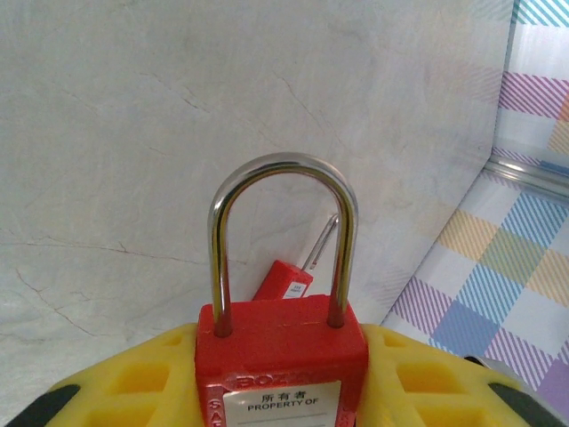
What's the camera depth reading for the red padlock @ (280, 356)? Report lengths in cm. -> 7.5 cm.
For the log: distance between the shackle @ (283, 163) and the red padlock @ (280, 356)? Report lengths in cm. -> 4.1 cm.
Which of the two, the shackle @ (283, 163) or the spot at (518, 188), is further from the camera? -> The spot at (518, 188).
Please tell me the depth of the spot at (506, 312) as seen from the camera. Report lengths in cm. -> 64.4 cm.
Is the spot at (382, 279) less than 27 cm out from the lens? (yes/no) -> No.
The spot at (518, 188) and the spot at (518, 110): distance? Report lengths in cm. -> 19.6 cm.
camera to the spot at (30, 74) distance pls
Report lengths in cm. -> 11.7 cm.
